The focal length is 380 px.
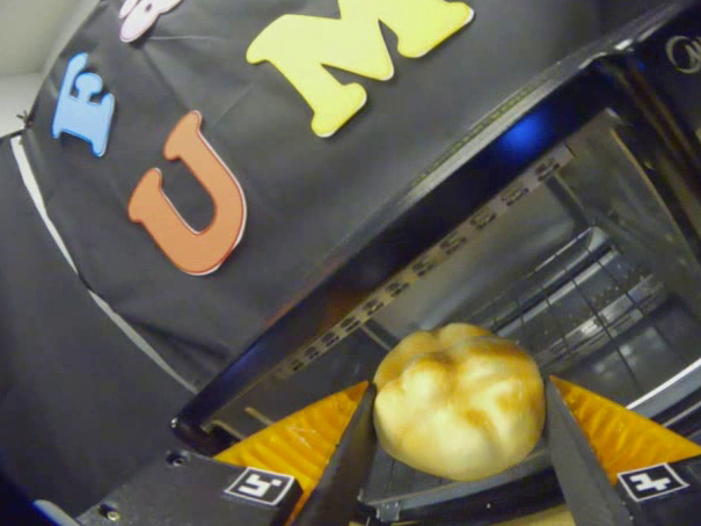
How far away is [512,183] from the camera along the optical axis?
0.311 ft

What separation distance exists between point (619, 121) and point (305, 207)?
0.593 metres

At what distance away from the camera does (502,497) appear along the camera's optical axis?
0.167m

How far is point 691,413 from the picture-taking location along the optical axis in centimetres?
11.3

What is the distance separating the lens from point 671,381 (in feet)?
0.452

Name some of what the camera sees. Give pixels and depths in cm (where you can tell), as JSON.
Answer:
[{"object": "wire rack", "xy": [591, 282]}, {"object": "black electric oven", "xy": [696, 165], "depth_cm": 7.3}, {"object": "golden bread bun", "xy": [462, 401], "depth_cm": 12.0}]

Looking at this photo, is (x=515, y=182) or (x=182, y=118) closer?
(x=515, y=182)

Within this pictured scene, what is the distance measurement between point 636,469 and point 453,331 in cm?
10.1

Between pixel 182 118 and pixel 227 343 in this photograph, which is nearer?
pixel 182 118

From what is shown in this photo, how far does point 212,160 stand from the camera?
0.677 m

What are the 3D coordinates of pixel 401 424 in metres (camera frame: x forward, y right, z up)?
(0.123, 0.015, -0.066)

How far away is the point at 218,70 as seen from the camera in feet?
2.020

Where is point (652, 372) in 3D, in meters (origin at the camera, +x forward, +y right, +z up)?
(0.155, 0.169, -0.079)

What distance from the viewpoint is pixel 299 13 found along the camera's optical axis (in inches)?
21.28

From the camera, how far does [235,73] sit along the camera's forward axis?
608 millimetres

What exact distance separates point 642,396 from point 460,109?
1.685 ft

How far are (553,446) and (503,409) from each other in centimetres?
2.5

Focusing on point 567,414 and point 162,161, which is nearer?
point 567,414
